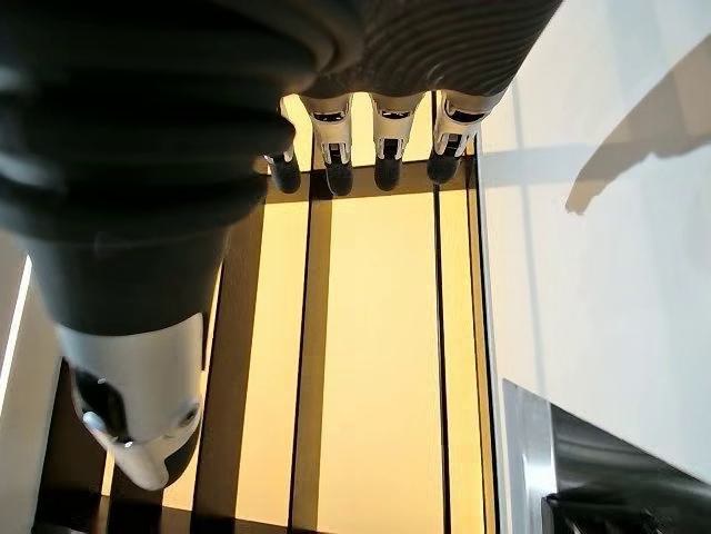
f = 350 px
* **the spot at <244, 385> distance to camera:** 72.9 centimeters
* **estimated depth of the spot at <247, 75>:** 5.6 centimeters
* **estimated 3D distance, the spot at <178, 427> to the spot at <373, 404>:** 64.1 centimeters
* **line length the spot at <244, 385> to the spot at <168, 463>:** 68.4 centimeters
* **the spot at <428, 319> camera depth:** 68.7 centimeters
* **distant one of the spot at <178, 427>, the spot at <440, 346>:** the spot at <440, 346>
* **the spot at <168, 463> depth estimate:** 8.4 centimeters
